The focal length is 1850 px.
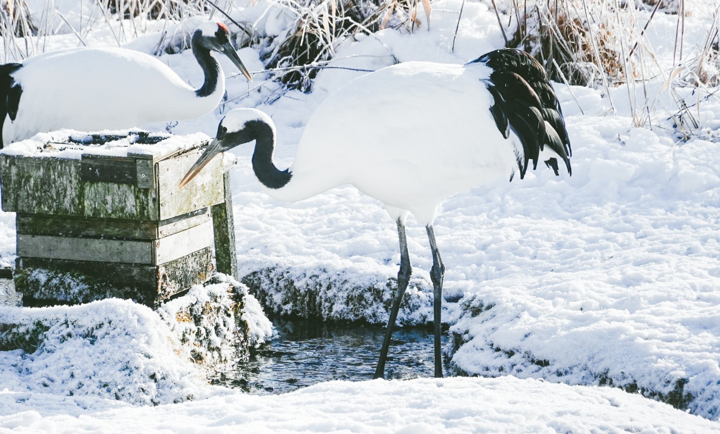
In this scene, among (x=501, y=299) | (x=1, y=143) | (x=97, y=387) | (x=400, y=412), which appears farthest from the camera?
(x=1, y=143)

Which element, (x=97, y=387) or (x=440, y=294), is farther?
(x=440, y=294)

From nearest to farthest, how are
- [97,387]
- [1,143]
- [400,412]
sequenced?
[400,412], [97,387], [1,143]

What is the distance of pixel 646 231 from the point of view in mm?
9582

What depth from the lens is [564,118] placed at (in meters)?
12.5

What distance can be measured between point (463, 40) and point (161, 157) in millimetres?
7230

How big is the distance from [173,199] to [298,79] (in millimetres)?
7445

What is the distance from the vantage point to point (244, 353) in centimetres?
794

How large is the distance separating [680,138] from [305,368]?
16.0 ft

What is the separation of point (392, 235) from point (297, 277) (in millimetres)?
1111

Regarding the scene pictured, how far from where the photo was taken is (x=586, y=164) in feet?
36.5

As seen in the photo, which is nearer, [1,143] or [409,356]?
[409,356]

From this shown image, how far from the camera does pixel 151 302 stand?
288 inches

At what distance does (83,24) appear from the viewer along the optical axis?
658 inches

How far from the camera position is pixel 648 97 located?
12.7 meters

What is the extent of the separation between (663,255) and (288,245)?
2001mm

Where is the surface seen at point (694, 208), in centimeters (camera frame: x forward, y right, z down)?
(1007, 182, -5)

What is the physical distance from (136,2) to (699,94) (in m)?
6.28

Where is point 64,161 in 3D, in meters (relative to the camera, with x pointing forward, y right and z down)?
(7.20, -1.14, -0.22)

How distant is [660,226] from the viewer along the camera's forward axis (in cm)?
974

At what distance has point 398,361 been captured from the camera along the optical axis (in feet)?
26.5

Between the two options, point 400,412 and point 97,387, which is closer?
point 400,412

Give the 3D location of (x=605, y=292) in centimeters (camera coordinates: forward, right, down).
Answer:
(783, 104, 32)
